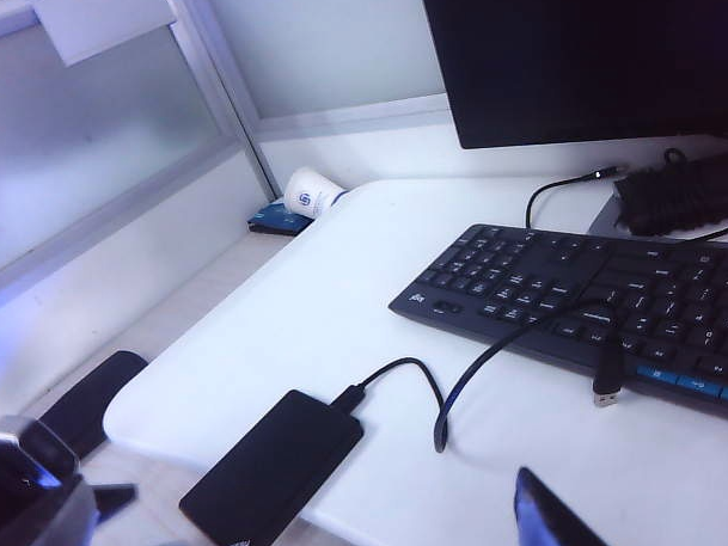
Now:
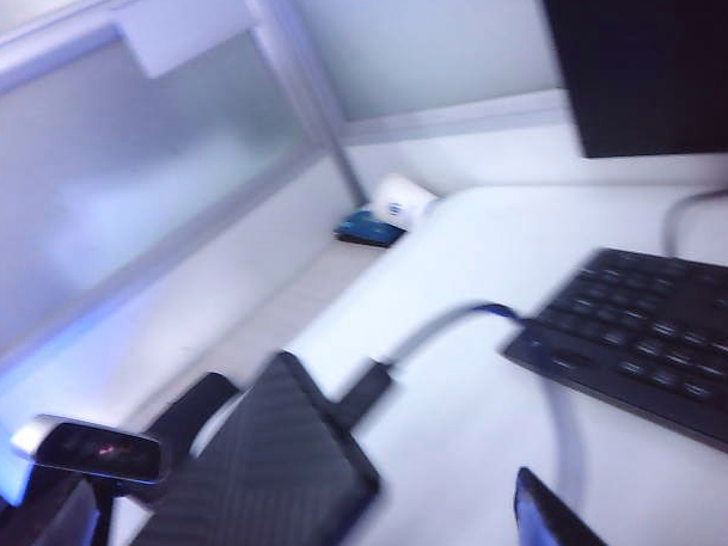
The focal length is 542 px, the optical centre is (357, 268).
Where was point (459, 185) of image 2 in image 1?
[363, 178]
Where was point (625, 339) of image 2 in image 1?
[487, 289]
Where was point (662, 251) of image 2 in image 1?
[525, 225]
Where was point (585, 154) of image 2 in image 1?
[462, 146]
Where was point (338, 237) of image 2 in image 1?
[251, 227]
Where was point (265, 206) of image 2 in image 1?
[180, 195]
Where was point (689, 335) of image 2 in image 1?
[535, 282]
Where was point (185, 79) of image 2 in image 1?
[100, 68]
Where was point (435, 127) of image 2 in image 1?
[342, 125]
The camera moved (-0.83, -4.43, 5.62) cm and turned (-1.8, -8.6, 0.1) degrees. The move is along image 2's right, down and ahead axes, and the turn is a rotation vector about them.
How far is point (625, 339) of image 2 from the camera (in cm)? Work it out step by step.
Same point in image 1: (487, 289)
Lens distortion: small
Without the rotation = (487, 289) rotated by (1.8, 8.6, -0.1) degrees = (577, 272)
Disparity in y = 272 − 339 = -67 px
Pixels from centre = 272 − 268 = 4 px
Depth = (focal length × move down − pixels from centre × move ahead) ÷ disparity = (542 × (-4.43) − 4 × 5.62) ÷ (-67) = (-2401.06 − 22.48) ÷ (-67) = -2423.54 ÷ (-67) = 36.2 cm
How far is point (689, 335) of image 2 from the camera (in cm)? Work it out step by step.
Same point in image 1: (535, 282)
Lens distortion: small
Without the rotation = (535, 282) rotated by (1.8, 8.6, -0.1) degrees = (630, 265)
Disparity in y = 265 − 335 = -70 px
Pixels from centre = 265 − 268 = -3 px
Depth = (focal length × move down − pixels from centre × move ahead) ÷ disparity = (542 × (-4.43) − (-3) × 5.62) ÷ (-70) = (-2401.06 − (-16.86)) ÷ (-70) = -2384.2 ÷ (-70) = 34.1 cm
